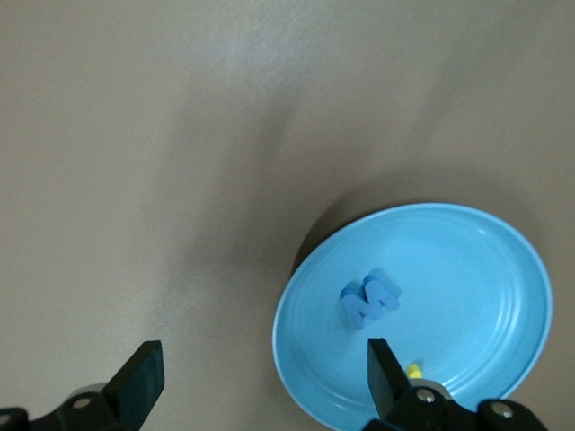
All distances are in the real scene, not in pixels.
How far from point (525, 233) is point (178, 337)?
10.59 inches

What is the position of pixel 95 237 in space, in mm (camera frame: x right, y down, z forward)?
(-133, 14, 238)

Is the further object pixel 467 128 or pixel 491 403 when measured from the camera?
pixel 467 128

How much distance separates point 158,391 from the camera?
143 millimetres

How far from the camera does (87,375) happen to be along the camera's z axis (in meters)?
0.27

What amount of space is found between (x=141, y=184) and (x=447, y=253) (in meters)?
0.22

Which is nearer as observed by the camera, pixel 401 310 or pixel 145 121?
pixel 145 121

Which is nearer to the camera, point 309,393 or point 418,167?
point 418,167

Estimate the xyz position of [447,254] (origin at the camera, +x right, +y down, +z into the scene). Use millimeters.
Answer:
(114, 27, 249)

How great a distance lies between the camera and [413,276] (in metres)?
0.25

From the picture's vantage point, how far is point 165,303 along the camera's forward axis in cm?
25.6

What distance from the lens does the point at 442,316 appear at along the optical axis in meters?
0.27

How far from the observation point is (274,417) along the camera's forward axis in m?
0.29

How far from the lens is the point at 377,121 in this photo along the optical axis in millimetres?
221

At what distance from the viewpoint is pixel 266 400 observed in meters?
0.29

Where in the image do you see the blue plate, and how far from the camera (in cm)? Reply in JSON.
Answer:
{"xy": [468, 270], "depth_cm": 25.3}

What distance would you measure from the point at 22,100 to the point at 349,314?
253 mm

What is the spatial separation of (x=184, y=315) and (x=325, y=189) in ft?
0.46
